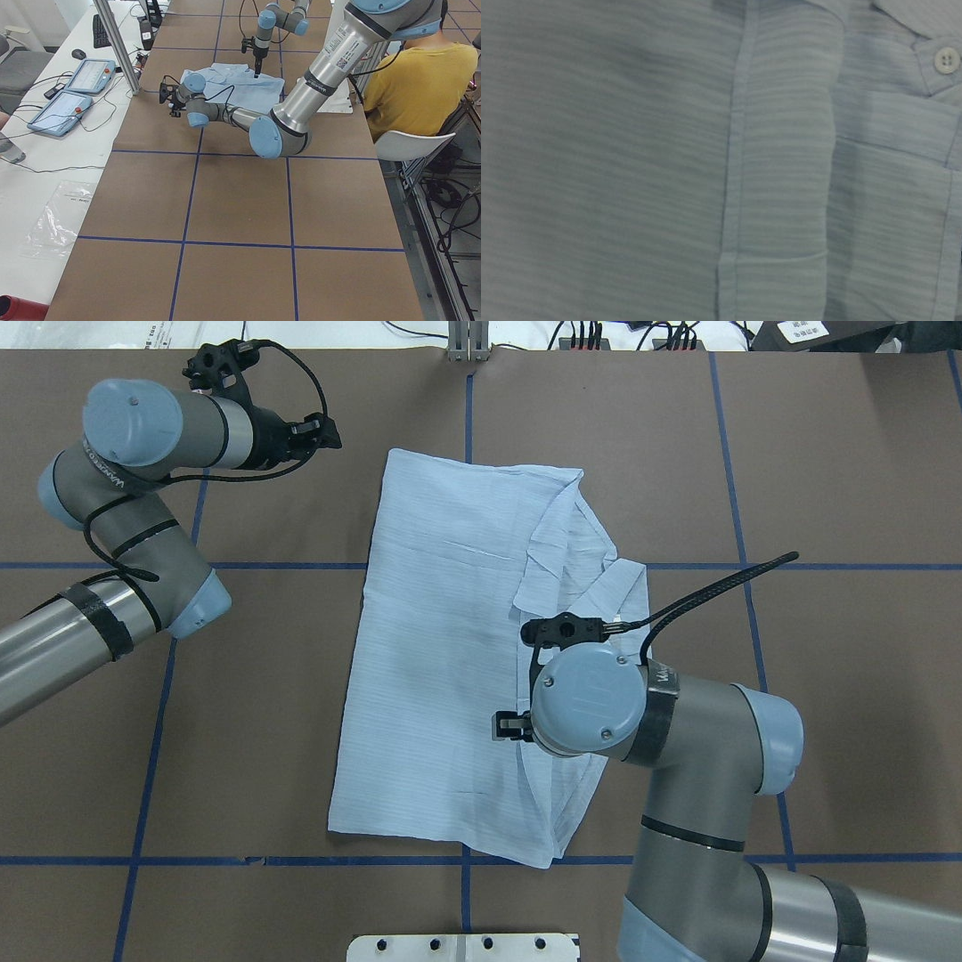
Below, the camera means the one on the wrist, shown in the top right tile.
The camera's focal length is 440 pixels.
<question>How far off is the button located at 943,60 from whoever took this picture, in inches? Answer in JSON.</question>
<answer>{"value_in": 8}</answer>
